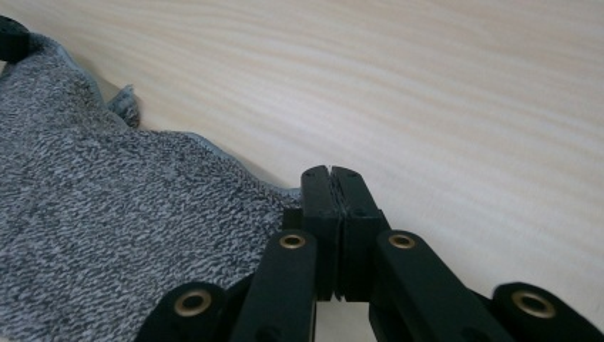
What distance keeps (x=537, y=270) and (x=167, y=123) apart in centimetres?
22.8

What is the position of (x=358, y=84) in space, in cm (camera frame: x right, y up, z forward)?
(3.8, 5.8, 20.4)

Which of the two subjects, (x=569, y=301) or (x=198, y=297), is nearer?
(x=198, y=297)

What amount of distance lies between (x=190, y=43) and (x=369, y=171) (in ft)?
0.58

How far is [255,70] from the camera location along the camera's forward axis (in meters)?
0.22

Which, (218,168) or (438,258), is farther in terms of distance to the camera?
(218,168)

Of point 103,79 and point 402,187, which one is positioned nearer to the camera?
point 402,187

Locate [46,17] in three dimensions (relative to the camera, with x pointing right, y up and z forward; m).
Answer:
(-0.239, 0.145, 0.288)

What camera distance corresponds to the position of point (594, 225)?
14.8 cm

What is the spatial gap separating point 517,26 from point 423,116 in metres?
0.10

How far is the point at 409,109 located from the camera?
19.1cm

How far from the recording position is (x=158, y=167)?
0.579 ft

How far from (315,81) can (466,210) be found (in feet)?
0.40

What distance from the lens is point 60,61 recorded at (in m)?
0.22

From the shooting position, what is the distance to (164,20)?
263 mm

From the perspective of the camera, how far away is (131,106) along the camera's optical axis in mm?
216

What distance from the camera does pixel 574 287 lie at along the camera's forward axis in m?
0.14
